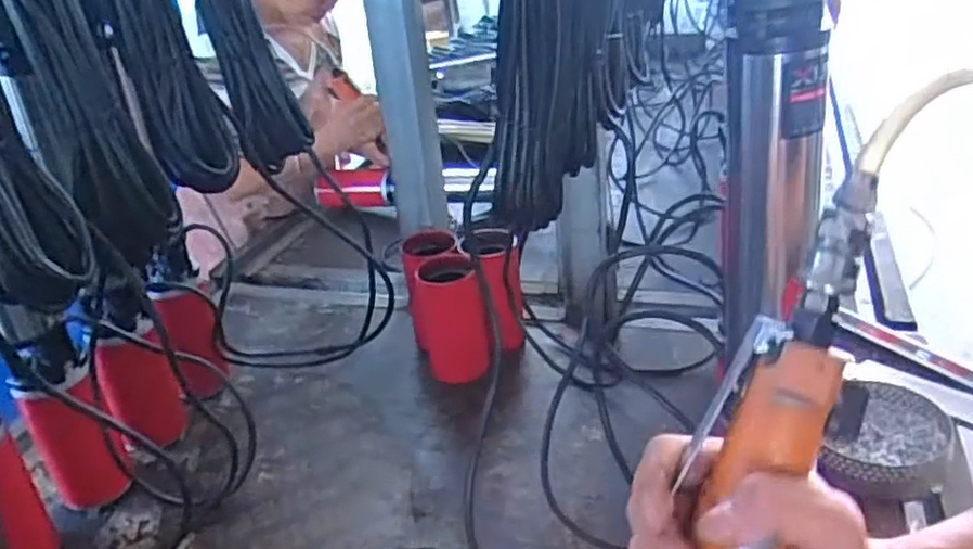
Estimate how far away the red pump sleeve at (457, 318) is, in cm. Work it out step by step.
Edge pixels: (436, 256), (468, 382)
Physical size: about 16.8 cm
Apparent size = sqrt((468 - 436)^2 + (382 - 256)^2) = 130 px
Focal length: about 760 px
Distance = focal length * physical size / apparent size = 760 * 16.8 / 130 = 98.2 cm
